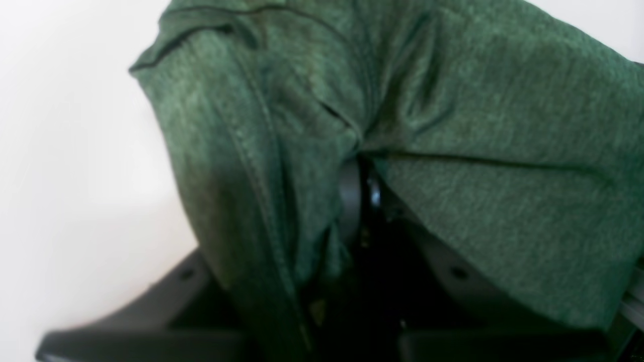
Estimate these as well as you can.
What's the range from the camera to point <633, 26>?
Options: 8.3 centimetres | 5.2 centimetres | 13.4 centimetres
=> 13.4 centimetres
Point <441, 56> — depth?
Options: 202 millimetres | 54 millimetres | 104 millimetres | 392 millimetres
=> 104 millimetres
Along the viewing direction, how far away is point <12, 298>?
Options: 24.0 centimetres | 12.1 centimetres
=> 12.1 centimetres
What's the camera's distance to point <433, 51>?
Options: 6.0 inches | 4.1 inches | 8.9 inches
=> 4.1 inches
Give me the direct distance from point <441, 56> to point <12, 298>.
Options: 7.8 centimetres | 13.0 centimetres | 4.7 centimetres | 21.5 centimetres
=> 21.5 centimetres
